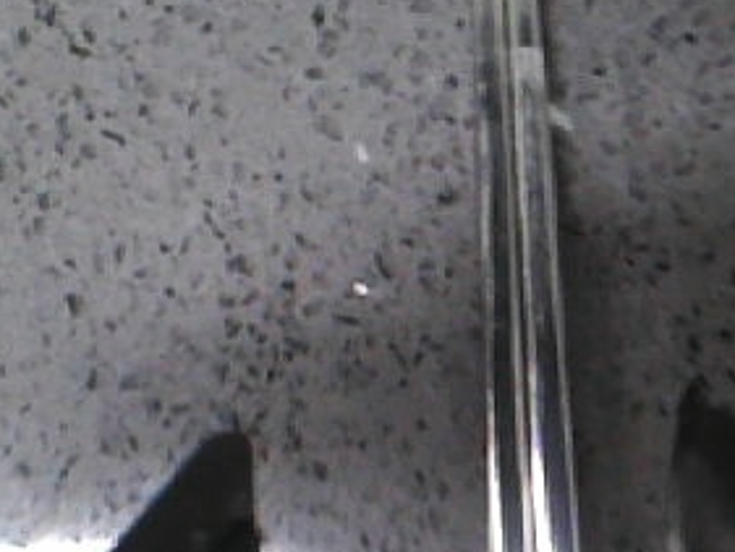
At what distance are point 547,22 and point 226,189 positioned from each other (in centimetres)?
5.4

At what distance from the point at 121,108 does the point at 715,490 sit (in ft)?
0.398

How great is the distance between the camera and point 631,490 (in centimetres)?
18.6

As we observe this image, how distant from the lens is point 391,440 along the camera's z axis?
189 mm

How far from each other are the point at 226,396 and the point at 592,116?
67 mm

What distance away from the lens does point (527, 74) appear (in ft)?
0.606

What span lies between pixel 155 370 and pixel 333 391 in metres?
0.026

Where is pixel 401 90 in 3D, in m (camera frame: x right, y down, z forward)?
(0.005, -0.027, 0.188)

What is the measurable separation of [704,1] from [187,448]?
0.327ft

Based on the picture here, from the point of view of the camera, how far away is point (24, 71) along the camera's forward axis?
19.4 cm

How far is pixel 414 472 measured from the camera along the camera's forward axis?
188 millimetres

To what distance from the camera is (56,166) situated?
0.194m

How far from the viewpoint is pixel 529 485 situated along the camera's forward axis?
18.6 cm

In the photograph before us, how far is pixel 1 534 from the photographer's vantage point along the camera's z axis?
0.638 ft

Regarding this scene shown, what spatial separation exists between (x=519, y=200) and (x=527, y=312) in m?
0.016

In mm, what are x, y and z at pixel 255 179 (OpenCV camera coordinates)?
(-17, -14, 191)

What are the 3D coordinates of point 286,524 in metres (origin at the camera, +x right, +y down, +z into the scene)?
(-0.011, 0.035, 0.190)

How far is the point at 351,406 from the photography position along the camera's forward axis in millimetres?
189
